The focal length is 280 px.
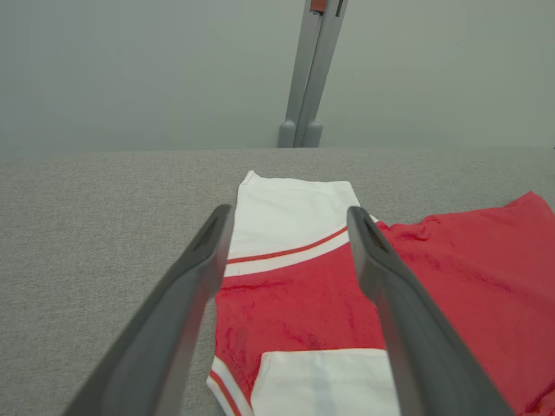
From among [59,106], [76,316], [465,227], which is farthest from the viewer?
[59,106]

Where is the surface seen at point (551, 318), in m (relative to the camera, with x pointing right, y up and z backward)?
(0.248, -0.101, -0.242)

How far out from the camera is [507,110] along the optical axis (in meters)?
0.763

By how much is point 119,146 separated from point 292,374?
0.613 m

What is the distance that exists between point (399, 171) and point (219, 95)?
0.396 m

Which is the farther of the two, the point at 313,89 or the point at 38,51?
the point at 313,89

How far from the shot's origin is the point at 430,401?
52 millimetres

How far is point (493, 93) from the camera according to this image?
2.328 ft

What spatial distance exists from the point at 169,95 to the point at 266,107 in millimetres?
203

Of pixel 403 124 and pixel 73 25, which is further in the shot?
pixel 403 124

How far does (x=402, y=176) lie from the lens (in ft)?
1.195

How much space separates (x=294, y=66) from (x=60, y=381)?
583 mm

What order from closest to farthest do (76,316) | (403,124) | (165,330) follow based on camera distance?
(165,330), (76,316), (403,124)

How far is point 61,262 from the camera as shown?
226mm

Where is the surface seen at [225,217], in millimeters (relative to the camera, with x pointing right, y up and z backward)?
(-17, -3, -97)

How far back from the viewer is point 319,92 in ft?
2.017

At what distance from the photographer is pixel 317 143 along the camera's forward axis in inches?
28.20

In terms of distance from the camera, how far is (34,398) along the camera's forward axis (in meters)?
0.168

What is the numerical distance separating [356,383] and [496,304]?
15.4 cm

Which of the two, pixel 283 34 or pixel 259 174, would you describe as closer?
pixel 259 174

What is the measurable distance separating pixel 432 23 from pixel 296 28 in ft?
0.936

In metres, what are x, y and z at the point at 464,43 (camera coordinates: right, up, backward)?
(0.417, 0.368, -0.589)

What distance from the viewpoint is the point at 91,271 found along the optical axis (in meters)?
0.223
